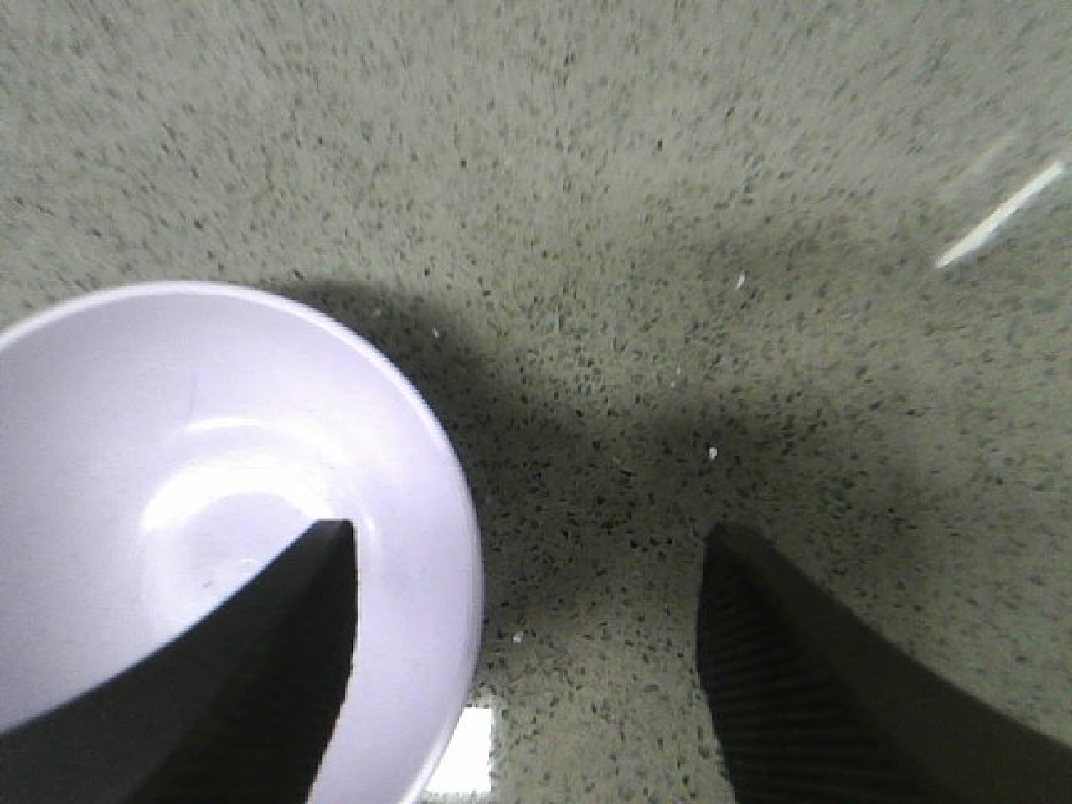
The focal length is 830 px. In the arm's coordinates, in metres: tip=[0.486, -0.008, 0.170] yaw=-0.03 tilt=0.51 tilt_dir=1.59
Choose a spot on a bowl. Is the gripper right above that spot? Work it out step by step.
Bowl: pixel (176, 414)
Where the gripper would land: (538, 541)
Gap right in the picture ~ -0.094 m
Gap up in the picture ~ 0.032 m
Picture right, in the arm's axes = (cos(yaw), sin(yaw)) = (cos(-0.03), sin(-0.03)) = (1.000, -0.030)
Picture up, in the arm's axes = (-sin(yaw), cos(yaw)) = (0.030, 1.000)
Move = gap right * picture right + gap up * picture up = -0.094 * (1.000, -0.030) + 0.032 * (0.030, 1.000) = (-0.093, 0.035) m
Target = tip + move = (0.486, -0.008) + (-0.093, 0.035) = (0.393, 0.027) m
Distance to move = sqrt((-0.093)**2 + 0.035**2) = 0.099 m
Lined up (within 0.02 m)? 0.099 >= 0.02, so no
